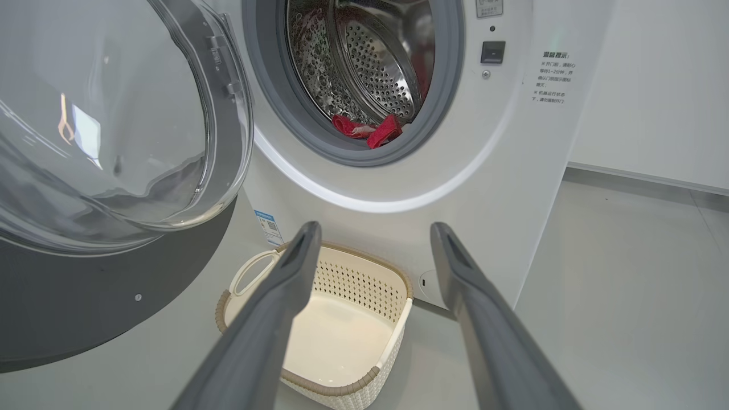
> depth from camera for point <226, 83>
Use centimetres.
44.0 centimetres
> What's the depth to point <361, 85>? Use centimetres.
76.1 centimetres
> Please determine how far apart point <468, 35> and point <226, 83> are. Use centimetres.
35.9 centimetres
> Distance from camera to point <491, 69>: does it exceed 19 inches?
no
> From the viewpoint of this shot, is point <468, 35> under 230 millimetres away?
no
